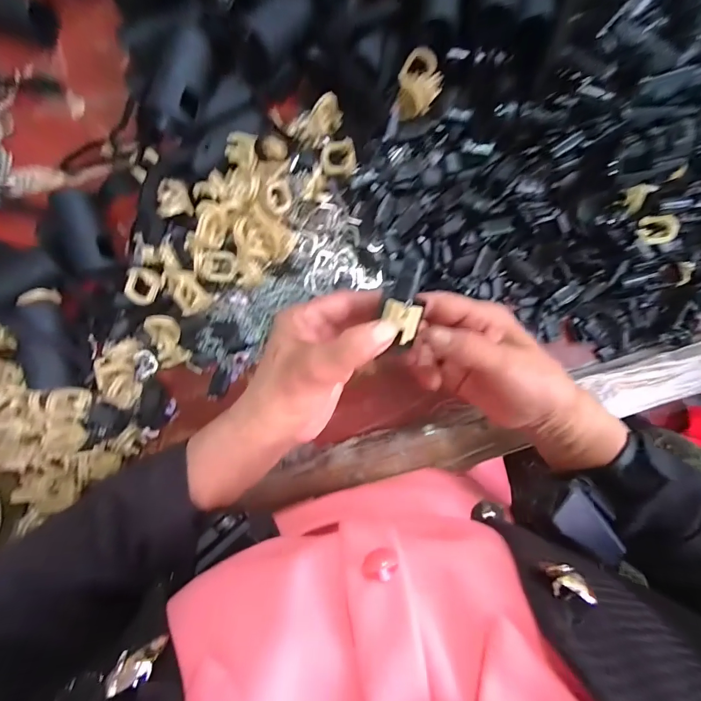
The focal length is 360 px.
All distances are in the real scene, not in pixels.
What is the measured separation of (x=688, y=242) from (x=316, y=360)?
35.3 centimetres

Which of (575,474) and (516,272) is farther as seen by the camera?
(516,272)

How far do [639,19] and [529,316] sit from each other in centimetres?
22.6

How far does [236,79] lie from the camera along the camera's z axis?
0.273 m

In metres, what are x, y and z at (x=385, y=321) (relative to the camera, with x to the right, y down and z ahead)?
(0.019, -0.016, 0.196)

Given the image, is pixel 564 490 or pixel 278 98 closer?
pixel 564 490

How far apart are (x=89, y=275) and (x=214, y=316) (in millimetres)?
95

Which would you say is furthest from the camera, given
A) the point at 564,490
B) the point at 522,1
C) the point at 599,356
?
the point at 599,356

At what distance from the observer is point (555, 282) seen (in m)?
0.304

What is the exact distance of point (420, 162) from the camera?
0.955ft

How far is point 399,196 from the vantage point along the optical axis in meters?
0.293

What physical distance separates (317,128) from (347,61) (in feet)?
0.157

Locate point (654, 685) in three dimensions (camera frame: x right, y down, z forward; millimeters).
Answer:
(101, 111, 120)

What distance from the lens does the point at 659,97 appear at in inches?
10.28

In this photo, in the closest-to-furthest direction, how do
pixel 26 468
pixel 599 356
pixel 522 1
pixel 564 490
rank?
1. pixel 564 490
2. pixel 522 1
3. pixel 26 468
4. pixel 599 356

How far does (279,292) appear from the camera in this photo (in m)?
0.281

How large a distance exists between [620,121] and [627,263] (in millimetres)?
108

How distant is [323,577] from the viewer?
0.460 feet

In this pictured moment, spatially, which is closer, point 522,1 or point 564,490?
point 564,490

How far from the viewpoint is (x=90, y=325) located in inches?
11.08

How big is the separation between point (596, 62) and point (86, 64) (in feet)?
1.261

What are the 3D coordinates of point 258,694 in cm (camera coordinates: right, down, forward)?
(-2.8, 10.4, 10.9)

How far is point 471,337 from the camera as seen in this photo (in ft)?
0.696
